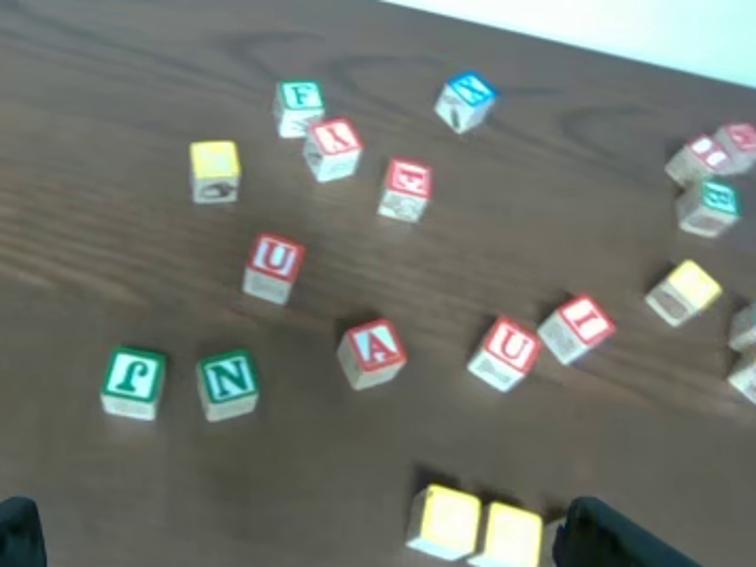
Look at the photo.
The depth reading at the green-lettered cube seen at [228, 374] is 16 inches.
